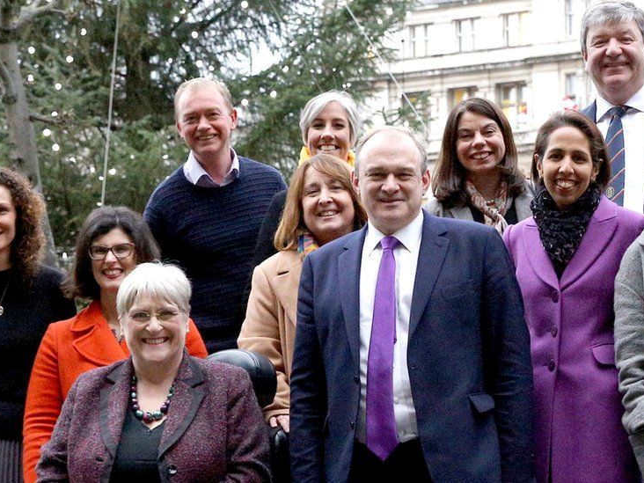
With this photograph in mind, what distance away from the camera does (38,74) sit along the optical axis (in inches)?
573

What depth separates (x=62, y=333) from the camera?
520cm

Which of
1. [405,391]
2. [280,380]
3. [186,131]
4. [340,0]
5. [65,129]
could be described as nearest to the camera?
[405,391]

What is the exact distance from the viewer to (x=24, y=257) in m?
5.55

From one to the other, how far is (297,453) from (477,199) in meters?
1.53

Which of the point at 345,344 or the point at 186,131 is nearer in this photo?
the point at 345,344

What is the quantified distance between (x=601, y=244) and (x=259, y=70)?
11868 millimetres

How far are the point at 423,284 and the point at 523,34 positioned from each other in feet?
196

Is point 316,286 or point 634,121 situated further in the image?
point 634,121

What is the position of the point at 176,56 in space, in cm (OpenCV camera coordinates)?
(-181, -230, 1604)

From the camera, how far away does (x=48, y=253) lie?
1008 cm

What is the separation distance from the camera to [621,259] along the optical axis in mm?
4627

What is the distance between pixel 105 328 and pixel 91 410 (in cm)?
63

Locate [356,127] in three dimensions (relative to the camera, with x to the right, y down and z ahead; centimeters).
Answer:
(17, -57, 640)

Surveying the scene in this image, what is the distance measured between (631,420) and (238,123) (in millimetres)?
11490

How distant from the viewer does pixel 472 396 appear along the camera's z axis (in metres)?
4.20

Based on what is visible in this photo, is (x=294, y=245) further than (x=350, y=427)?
Yes

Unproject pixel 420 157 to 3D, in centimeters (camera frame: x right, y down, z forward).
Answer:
(34, -29, 449)

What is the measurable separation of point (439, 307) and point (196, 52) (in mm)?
12462

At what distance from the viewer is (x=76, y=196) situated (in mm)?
14635

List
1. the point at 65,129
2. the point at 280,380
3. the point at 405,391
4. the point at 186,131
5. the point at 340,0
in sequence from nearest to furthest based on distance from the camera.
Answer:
1. the point at 405,391
2. the point at 280,380
3. the point at 186,131
4. the point at 65,129
5. the point at 340,0

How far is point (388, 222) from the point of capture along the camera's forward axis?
4.41 m

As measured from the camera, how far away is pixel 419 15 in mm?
62746
